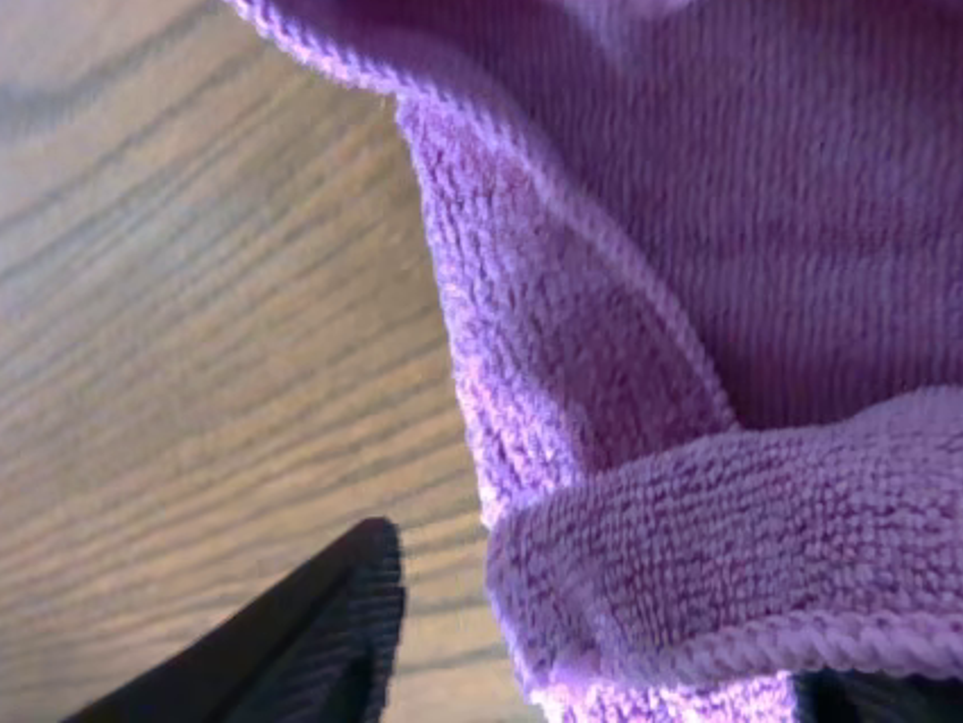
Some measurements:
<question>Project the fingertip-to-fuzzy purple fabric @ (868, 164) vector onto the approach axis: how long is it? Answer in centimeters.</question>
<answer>For the fingertips to be even with the fuzzy purple fabric @ (868, 164), the arm must advance 3.5cm.</answer>
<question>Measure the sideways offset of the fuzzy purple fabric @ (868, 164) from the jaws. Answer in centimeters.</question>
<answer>The lateral offset of the fuzzy purple fabric @ (868, 164) from the gripper fingertips is 4.0cm right.</answer>
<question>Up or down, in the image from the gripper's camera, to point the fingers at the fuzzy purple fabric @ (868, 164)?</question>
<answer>The gripper, to aim squarely at the fuzzy purple fabric @ (868, 164), must move in the image up.</answer>
